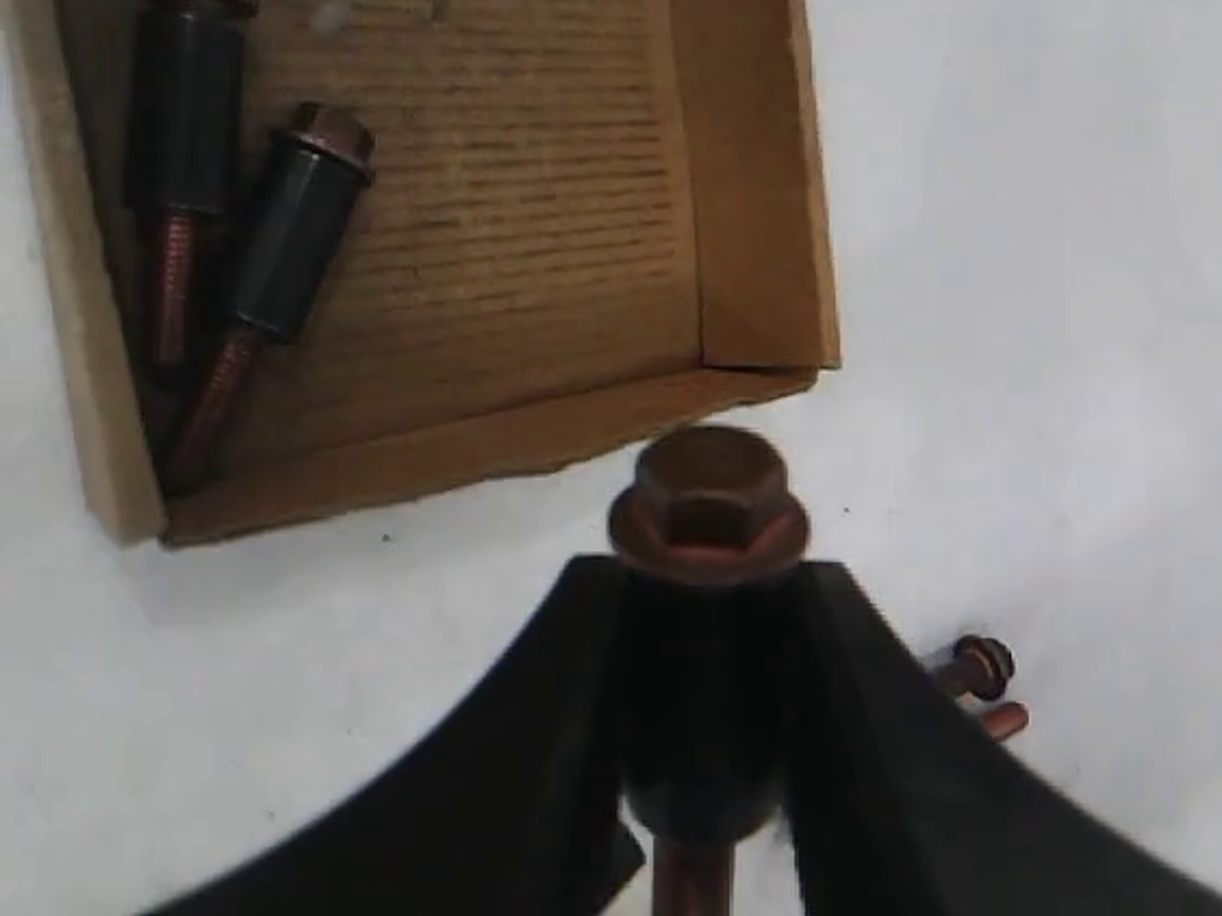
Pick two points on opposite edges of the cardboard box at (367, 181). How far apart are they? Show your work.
Actual size ≈ 15.5 cm
Edges: (44, 215), (815, 135)
Size in pixels = √((815 - 44)² + (215 - 135)²) = 775 px
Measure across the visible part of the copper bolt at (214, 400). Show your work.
Actual size ≈ 3.2 cm
Edges: (174, 491), (247, 328)
Size in pixels = √((247 - 174)² + (491 - 328)²) = 179 px
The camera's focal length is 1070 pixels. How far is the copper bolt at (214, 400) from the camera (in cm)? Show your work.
Distance from the camera = focal length × actual size / size in pixels = 1070 × 3.2 / 179 = 19.1 cm
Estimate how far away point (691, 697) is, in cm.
10.3
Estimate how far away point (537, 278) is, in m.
0.249
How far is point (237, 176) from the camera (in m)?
0.207
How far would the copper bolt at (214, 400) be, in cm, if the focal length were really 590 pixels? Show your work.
Distance from the camera = focal length × actual size / size in pixels = 590 × 3.2 / 179 = 10.5 cm
